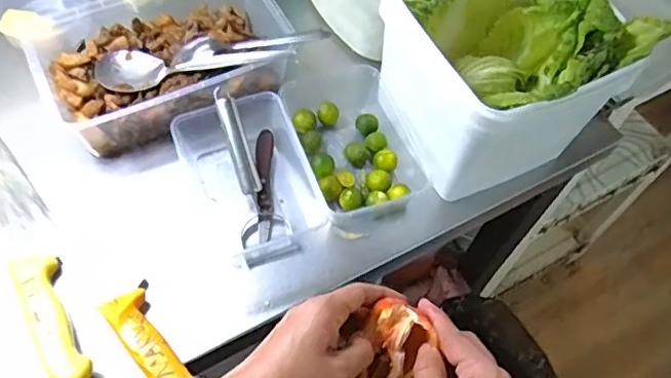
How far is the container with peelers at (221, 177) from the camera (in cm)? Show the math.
Edge pixels: (209, 106), (276, 261)
Real size ≈ 17.2 cm
Size in pixels = √((276 − 209)² + (261 − 106)²) = 169 px
Focal length ≈ 570 px
Depth = focal length × real size / size in pixels = 570 × 17.2 / 169 = 58.0 cm
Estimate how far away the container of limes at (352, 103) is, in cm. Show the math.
Edge pixels: (324, 71), (387, 216)
Real size ≈ 17.1 cm
Size in pixels = √((387 − 324)² + (216 − 71)²) = 158 px
Depth = focal length × real size / size in pixels = 570 × 17.1 / 158 = 61.7 cm
